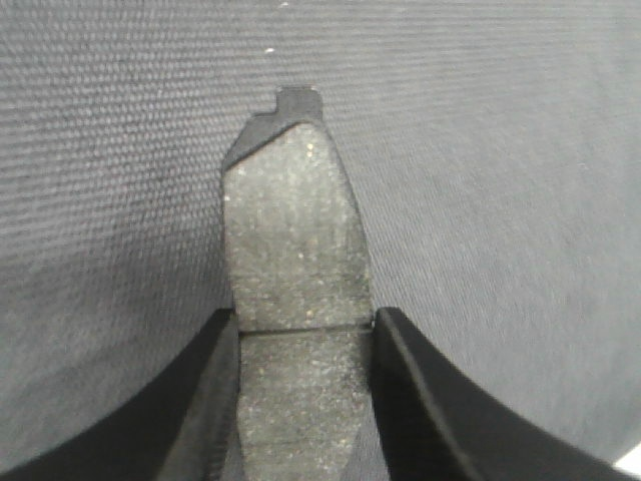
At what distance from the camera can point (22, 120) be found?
0.391ft

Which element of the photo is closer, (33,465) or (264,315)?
(33,465)

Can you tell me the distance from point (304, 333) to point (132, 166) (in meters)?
0.064

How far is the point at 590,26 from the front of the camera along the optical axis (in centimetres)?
23.0

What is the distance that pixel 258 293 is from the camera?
4.39 inches

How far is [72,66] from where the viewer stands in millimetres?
124

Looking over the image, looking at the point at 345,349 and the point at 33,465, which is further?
the point at 345,349

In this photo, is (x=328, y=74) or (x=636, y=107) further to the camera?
(x=636, y=107)

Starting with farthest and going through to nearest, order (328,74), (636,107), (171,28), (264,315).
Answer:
(636,107) → (328,74) → (171,28) → (264,315)

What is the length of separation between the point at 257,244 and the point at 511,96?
0.147 metres

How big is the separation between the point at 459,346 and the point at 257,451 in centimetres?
10.8

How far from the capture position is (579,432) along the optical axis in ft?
0.841

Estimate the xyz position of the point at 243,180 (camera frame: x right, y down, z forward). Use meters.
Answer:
(-0.014, -0.008, 0.106)

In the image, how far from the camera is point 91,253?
12.9 centimetres

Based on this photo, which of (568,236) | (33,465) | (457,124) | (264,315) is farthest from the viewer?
(568,236)

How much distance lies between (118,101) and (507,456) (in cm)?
11.7

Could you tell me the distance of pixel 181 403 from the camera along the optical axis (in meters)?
0.078

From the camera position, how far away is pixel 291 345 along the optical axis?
0.115 m

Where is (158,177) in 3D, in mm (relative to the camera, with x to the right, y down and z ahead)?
(-41, -12, 136)

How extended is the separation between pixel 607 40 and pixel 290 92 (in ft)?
0.639

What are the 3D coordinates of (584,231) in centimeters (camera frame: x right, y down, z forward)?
(13.3, 0.6, 24.0)

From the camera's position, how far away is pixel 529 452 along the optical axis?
6.5 centimetres

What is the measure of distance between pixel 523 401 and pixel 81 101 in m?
0.218
